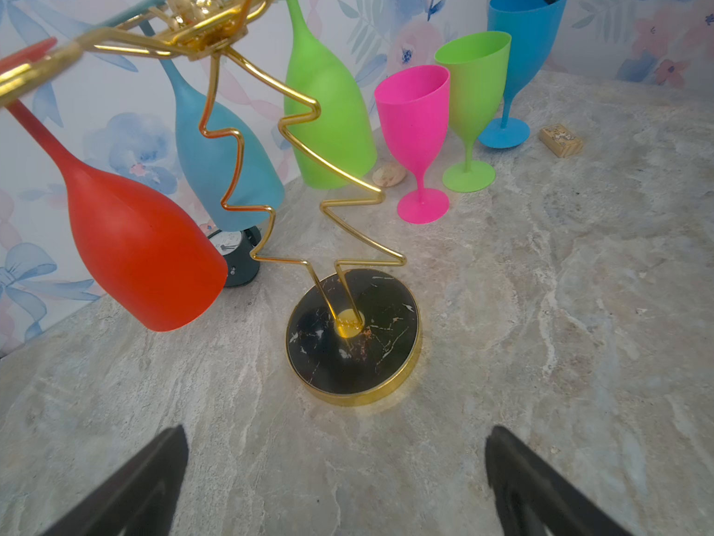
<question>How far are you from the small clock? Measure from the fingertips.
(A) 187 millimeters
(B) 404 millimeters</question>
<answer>(B)</answer>
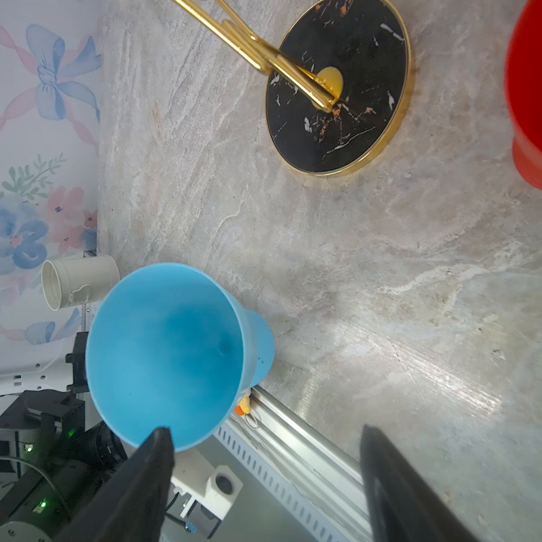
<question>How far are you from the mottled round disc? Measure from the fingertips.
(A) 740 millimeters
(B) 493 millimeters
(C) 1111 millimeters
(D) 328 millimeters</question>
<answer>(D)</answer>
